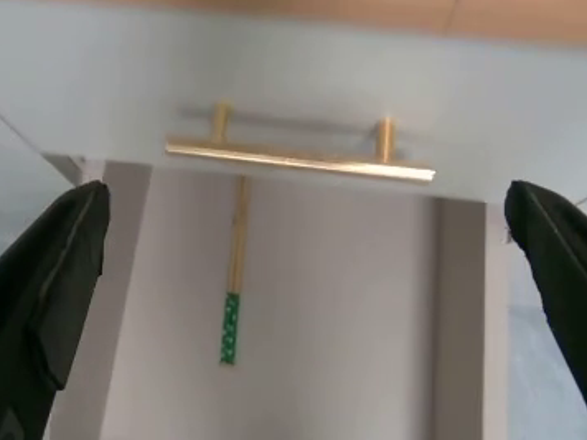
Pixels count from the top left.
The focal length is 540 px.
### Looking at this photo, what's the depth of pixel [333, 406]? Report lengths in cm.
54.9

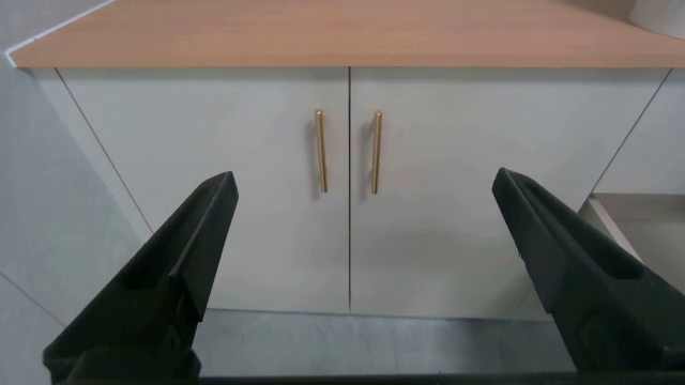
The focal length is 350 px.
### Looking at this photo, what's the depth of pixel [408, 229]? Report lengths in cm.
69.4

